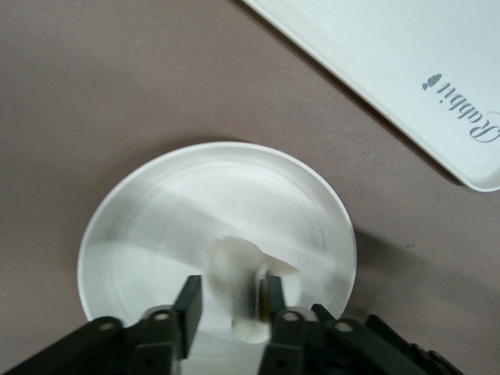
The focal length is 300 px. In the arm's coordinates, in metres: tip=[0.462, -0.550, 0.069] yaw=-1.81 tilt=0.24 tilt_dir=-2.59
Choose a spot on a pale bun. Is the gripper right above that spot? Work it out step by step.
Pale bun: at (234, 281)
Going straight down, the gripper lands at: (233, 305)
Offset right in the image: about 0.001 m
Offset up in the image: about 0.019 m
Image right, in the arm's axes = (cos(yaw), sin(yaw)) = (cos(-1.81), sin(-1.81)) = (-0.237, -0.972)
Image up, in the arm's axes = (-sin(yaw), cos(yaw)) = (0.972, -0.237)
Move = offset right * image right + offset up * image up = 0.001 * (-0.237, -0.972) + 0.019 * (0.972, -0.237) = (0.018, -0.005) m
New position = tip + move = (0.462, -0.550) + (0.018, -0.005) = (0.480, -0.555) m
Distance to move = sqrt(0.018^2 + (-0.005)^2) = 0.019 m
Lined up (within 0.02 m)? 0.019 < 0.02, so yes
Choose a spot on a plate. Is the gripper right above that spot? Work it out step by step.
Plate: at (180, 202)
Going straight down, the gripper lands at: (233, 305)
Offset right in the image: about -0.028 m
Offset up in the image: about 0.040 m
Image right, in the arm's axes = (cos(yaw), sin(yaw)) = (cos(-1.81), sin(-1.81)) = (-0.237, -0.972)
Image up, in the arm's axes = (-sin(yaw), cos(yaw)) = (0.972, -0.237)
Move = offset right * image right + offset up * image up = -0.028 * (-0.237, -0.972) + 0.040 * (0.972, -0.237) = (0.046, 0.018) m
New position = tip + move = (0.462, -0.550) + (0.046, 0.018) = (0.508, -0.532) m
Distance to move = sqrt(0.046^2 + 0.018^2) = 0.049 m
Lined up (within 0.02 m)? 0.049 >= 0.02, so no
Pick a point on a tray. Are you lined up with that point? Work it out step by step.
Tray: at (391, 55)
Going straight down, the gripper lands at: (233, 305)
Offset right in the image: about 0.121 m
Offset up in the image: about 0.138 m
Image right, in the arm's axes = (cos(yaw), sin(yaw)) = (cos(-1.81), sin(-1.81)) = (-0.237, -0.972)
Image up, in the arm's axes = (-sin(yaw), cos(yaw)) = (0.972, -0.237)
Move = offset right * image right + offset up * image up = 0.121 * (-0.237, -0.972) + 0.138 * (0.972, -0.237) = (0.105, -0.150) m
New position = tip + move = (0.462, -0.550) + (0.105, -0.150) = (0.567, -0.700) m
Distance to move = sqrt(0.105^2 + (-0.150)^2) = 0.183 m
Lined up (within 0.02 m)? 0.183 >= 0.02, so no
